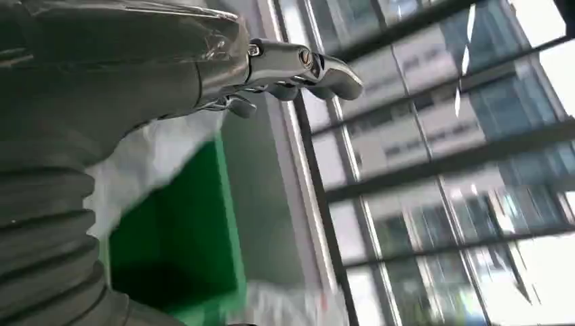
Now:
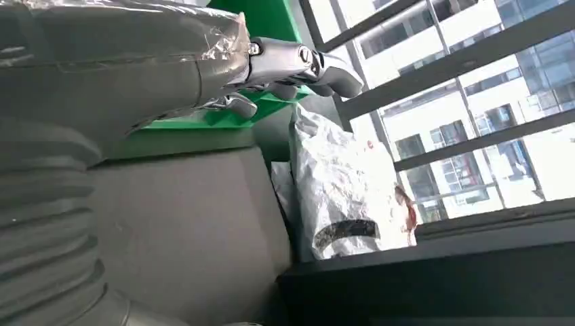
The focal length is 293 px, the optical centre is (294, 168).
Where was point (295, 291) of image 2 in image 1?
out of view
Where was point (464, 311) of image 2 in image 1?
out of view
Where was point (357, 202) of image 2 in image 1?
out of view
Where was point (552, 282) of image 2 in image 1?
out of view
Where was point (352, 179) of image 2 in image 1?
out of view
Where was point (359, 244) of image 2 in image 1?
out of view
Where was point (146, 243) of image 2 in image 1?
out of view
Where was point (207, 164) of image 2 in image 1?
out of view
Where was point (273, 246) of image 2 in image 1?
out of view
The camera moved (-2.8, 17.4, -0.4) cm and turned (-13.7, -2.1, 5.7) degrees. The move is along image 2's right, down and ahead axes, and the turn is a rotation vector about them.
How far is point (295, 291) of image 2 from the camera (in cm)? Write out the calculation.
Same point in image 1: out of view, so can't triangulate
Depth ≈ 28.8 cm
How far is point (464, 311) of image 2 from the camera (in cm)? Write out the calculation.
Same point in image 1: out of view, so can't triangulate
Depth ≈ 20.8 cm
